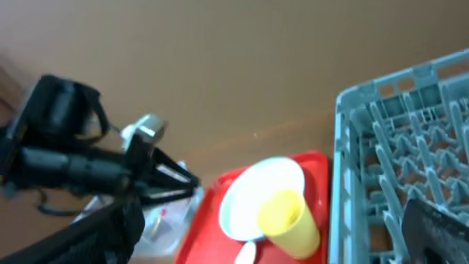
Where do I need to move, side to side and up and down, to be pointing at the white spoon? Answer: Translate 3.5 cm to the left and 32.1 cm down.
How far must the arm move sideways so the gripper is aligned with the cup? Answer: Just about 2.1 cm to the right.
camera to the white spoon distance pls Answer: It's roughly 44.7 cm from the lens.
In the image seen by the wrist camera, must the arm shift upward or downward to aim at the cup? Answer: Move the hand down.
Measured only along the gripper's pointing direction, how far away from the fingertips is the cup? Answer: 23.7 cm or so.
